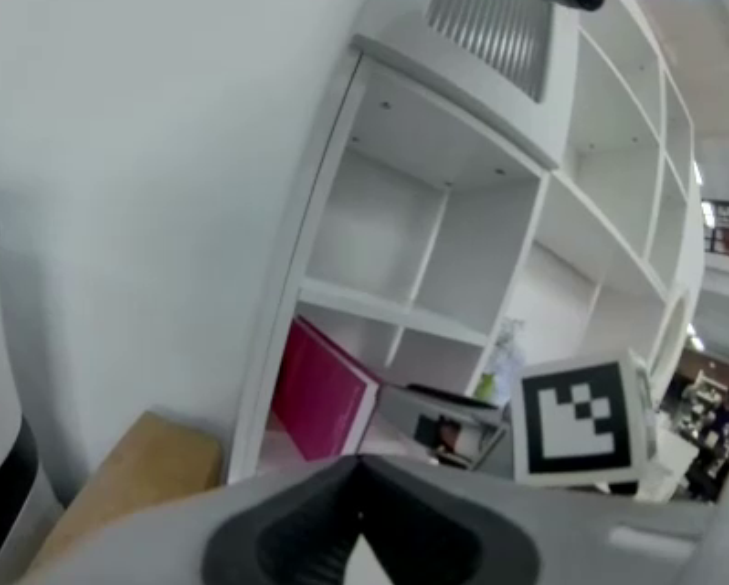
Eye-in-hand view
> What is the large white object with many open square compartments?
A shelving unit
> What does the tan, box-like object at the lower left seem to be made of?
It seems to be made of cardboard.
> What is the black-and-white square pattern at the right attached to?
It is on the face of a white box-shaped object.
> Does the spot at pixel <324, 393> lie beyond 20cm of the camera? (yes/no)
yes
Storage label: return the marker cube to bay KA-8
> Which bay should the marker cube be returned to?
Bay KA-8
